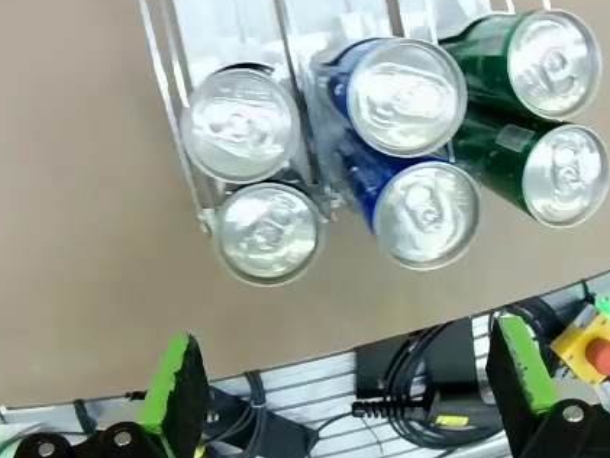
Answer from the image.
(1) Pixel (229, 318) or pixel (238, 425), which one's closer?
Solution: pixel (229, 318)
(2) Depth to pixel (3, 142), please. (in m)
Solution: 0.339
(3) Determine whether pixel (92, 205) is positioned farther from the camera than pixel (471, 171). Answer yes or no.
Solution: yes
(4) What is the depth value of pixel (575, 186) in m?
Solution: 0.234
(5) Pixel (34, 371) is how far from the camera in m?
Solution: 0.402
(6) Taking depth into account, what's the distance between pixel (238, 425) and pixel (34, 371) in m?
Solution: 0.259
